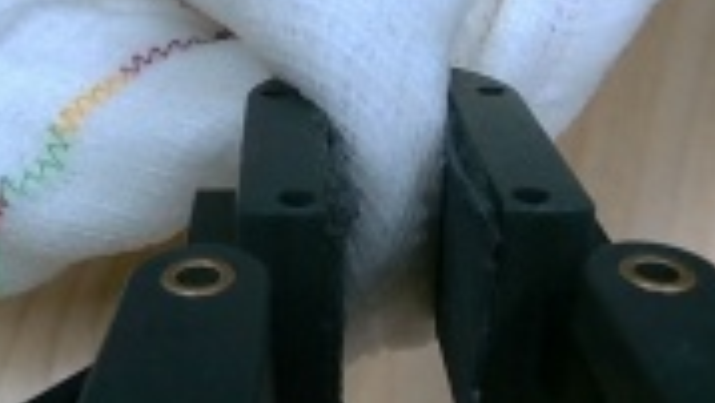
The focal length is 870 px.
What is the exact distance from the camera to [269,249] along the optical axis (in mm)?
79

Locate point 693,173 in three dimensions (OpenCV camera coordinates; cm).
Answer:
(6.1, -0.5, 16.1)

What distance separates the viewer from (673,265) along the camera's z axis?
3.00 inches

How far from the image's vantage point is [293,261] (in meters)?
0.08

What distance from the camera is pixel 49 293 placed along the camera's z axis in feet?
0.48

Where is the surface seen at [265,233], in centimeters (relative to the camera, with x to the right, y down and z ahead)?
(-0.8, 0.3, 7.9)

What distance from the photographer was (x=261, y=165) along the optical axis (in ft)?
0.28

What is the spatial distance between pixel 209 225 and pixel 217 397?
0.03 metres

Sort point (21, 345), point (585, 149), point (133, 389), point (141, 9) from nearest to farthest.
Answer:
point (133, 389) → point (141, 9) → point (21, 345) → point (585, 149)

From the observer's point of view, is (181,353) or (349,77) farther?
(349,77)

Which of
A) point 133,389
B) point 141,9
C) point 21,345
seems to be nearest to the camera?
point 133,389

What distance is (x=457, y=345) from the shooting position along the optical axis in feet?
0.30

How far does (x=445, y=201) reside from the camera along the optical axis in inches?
3.84

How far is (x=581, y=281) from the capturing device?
0.08 m

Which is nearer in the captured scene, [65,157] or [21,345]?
[65,157]

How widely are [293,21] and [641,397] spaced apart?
2.10 inches

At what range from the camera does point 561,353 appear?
0.272 ft

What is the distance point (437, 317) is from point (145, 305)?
0.143 ft

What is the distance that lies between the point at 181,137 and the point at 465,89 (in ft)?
0.11

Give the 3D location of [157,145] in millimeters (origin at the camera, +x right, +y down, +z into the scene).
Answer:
(-24, -7, 104)

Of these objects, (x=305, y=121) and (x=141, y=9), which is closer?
(x=305, y=121)

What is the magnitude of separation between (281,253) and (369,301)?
0.078 ft
